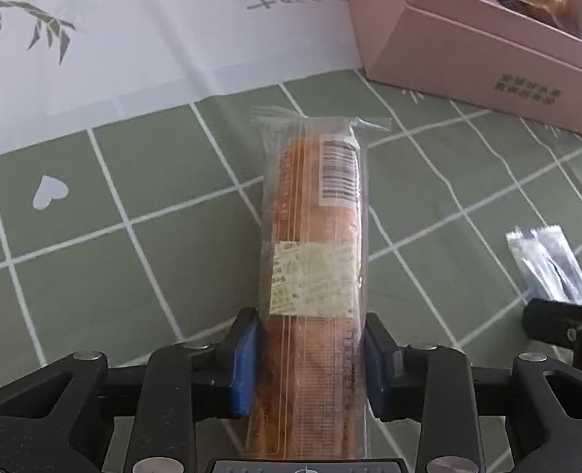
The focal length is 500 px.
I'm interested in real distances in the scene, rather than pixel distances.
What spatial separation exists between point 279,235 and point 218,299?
43 mm

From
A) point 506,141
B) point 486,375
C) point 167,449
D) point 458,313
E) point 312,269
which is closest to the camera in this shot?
point 167,449

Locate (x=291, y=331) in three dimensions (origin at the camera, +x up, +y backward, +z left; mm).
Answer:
(-26, -134, 0)

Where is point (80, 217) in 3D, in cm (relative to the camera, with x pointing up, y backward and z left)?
(0.6, -17.5, 7.9)

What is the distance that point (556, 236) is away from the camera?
24.4 centimetres

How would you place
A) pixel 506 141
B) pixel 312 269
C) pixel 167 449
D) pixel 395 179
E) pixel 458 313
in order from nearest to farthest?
pixel 167 449 < pixel 312 269 < pixel 458 313 < pixel 395 179 < pixel 506 141

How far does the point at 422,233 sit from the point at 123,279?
0.13 meters

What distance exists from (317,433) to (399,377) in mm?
34

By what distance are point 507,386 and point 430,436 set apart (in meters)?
0.03

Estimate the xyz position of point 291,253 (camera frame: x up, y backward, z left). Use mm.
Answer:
(-5, -143, 0)

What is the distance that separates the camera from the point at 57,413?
2.83 inches

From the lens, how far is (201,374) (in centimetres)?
9.7

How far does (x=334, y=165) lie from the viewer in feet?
0.50

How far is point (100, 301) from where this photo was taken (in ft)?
0.53

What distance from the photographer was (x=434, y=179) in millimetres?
236

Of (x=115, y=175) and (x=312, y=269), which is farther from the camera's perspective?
(x=115, y=175)

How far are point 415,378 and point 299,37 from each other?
0.702 feet

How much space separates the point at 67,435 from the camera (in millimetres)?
67

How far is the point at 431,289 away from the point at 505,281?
4.3 centimetres

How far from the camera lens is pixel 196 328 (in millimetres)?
168

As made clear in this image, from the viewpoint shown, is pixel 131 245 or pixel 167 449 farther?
pixel 131 245

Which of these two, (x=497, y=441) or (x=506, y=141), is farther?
(x=506, y=141)

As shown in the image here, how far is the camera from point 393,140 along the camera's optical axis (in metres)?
0.24
